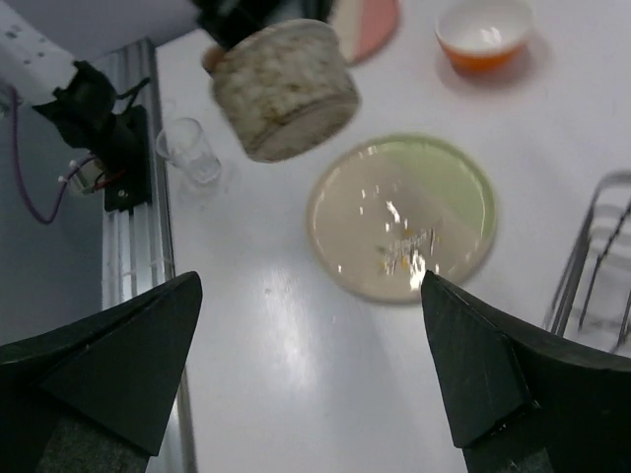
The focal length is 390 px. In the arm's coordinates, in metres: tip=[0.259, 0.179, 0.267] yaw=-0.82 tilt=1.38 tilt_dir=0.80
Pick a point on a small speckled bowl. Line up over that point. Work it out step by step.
Small speckled bowl: at (283, 88)
Going straight down, the gripper lands at: (381, 379)
Error right in the picture ≈ -0.008 m
Error up in the picture ≈ 0.084 m
Picture right, in the arm's axes = (cos(yaw), sin(yaw)) = (cos(-0.82), sin(-0.82)) = (0.682, -0.731)
Picture up, in the arm's axes = (-sin(yaw), cos(yaw)) = (0.731, 0.682)
Move = error right × picture right + error up × picture up = -0.008 × (0.682, -0.731) + 0.084 × (0.731, 0.682) = (0.056, 0.063) m
Target = tip + move = (0.259, 0.179) + (0.056, 0.063) = (0.315, 0.242) m
Distance to move = √(0.056² + 0.063²) = 0.084 m
Lined up to begin with (within 0.02 m)? 0.084 ≥ 0.02, so no
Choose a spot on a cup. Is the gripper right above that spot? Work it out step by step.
Cup: at (182, 145)
Going straight down, the gripper lands at: (381, 379)
Error right in the picture ≈ -0.237 m
Error up in the picture ≈ 0.292 m
Picture right, in the arm's axes = (cos(yaw), sin(yaw)) = (cos(-0.82), sin(-0.82)) = (0.682, -0.731)
Picture up, in the arm's axes = (-sin(yaw), cos(yaw)) = (0.731, 0.682)
Move = error right × picture right + error up × picture up = -0.237 × (0.682, -0.731) + 0.292 × (0.731, 0.682) = (0.052, 0.372) m
Target = tip + move = (0.259, 0.179) + (0.052, 0.372) = (0.311, 0.551) m
Distance to move = √(0.052² + 0.372²) = 0.376 m
Lined up (within 0.02 m)? 0.376 ≥ 0.02, so no
